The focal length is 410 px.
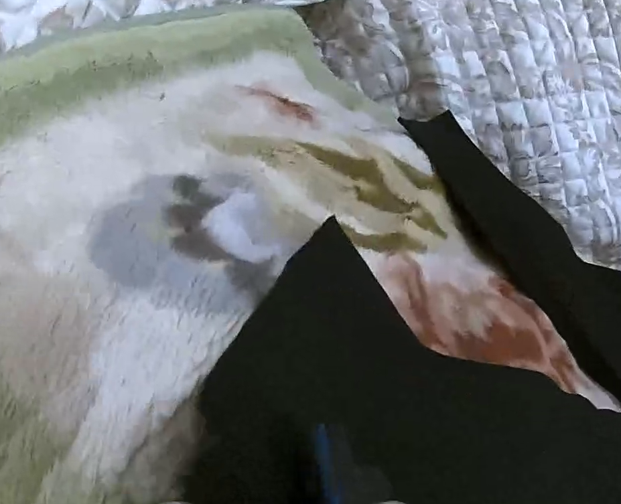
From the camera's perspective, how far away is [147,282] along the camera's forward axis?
0.449 feet

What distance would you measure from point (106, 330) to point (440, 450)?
13.1 cm

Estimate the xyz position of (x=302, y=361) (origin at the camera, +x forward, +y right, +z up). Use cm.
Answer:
(13.3, -0.3, -3.6)

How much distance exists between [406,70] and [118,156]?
0.361m

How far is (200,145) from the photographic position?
21.2 centimetres

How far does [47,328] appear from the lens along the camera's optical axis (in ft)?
0.368

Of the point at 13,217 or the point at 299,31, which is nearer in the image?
the point at 13,217

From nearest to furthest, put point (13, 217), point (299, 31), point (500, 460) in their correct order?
point (13, 217) → point (500, 460) → point (299, 31)

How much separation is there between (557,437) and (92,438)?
0.220 metres

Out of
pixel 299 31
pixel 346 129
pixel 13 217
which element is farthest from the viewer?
pixel 299 31

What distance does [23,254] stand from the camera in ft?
0.409

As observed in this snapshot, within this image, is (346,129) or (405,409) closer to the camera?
(405,409)

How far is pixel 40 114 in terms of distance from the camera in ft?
0.473

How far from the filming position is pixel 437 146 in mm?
328

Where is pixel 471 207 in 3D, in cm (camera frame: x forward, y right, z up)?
(31.0, 12.8, 3.9)

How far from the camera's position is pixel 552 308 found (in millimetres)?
284

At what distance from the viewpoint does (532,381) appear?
0.206m

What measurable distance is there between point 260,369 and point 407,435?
6.1 cm

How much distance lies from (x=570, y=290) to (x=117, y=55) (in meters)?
0.358

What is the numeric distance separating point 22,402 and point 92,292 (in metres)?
0.046

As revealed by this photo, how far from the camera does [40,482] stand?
0.080 m

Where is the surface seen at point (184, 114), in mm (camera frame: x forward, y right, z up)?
(226, -72, 83)
